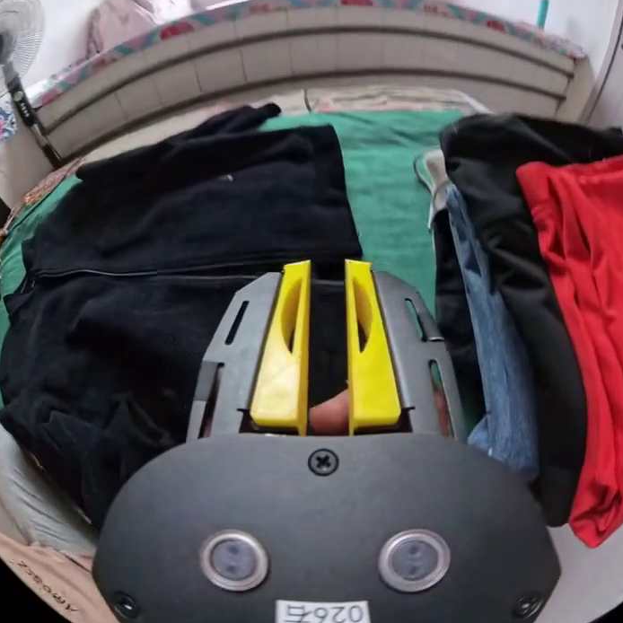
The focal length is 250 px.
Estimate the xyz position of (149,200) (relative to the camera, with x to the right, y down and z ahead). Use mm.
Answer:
(-365, -228, 459)

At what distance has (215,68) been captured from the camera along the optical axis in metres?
0.878

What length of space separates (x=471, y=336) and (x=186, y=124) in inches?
41.61

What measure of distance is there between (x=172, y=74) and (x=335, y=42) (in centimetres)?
89.8

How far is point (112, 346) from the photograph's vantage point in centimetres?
32.2

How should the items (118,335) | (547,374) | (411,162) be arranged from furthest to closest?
(411,162)
(118,335)
(547,374)

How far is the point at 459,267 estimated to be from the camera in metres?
0.306

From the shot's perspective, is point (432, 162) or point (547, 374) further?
point (432, 162)

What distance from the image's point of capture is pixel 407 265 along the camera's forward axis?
0.359 m

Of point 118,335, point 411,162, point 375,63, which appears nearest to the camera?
point 118,335

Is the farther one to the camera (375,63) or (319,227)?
(375,63)

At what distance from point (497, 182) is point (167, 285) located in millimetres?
475

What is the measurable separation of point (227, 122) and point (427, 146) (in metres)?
0.529

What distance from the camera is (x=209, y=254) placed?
38.1 centimetres

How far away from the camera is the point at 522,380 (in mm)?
194

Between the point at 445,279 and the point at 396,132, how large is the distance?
43.7 centimetres

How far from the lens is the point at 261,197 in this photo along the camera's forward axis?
40.6 centimetres

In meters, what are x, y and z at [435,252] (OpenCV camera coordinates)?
(0.183, -0.083, 0.334)

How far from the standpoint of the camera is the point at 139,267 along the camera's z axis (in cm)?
39.2

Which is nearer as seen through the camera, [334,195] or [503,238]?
[503,238]

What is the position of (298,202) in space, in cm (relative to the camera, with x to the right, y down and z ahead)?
(-2.4, -18.0, 39.4)

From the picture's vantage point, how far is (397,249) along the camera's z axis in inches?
14.63

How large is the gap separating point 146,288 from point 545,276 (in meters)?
0.530
